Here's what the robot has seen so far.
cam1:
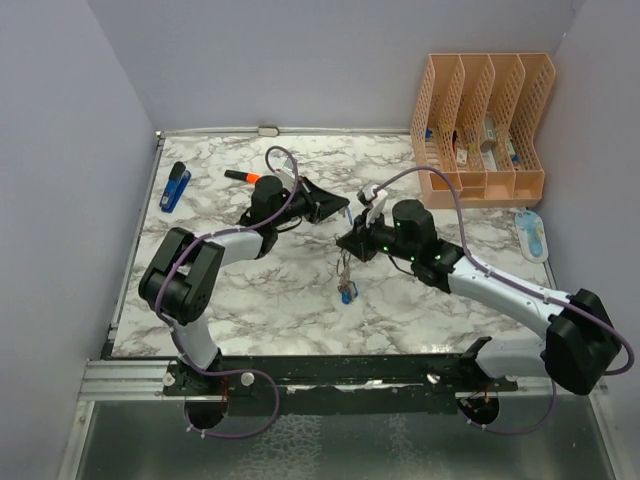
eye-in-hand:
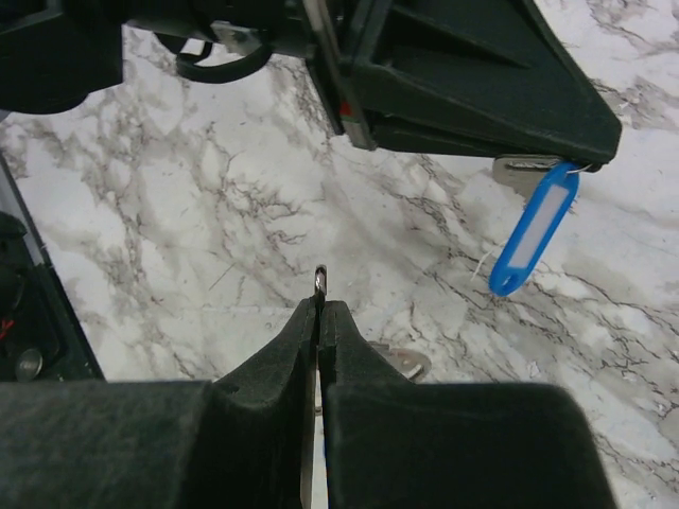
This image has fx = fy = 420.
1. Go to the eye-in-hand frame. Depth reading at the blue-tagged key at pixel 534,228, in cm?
13.3
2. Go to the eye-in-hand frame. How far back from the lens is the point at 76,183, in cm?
45.2
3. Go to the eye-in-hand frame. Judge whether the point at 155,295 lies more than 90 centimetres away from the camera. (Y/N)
N
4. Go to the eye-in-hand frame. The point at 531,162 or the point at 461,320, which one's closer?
point at 531,162
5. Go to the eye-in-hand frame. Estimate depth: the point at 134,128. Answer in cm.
45.3
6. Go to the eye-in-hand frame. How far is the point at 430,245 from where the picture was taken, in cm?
32.0
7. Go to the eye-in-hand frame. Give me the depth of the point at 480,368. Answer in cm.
28.4
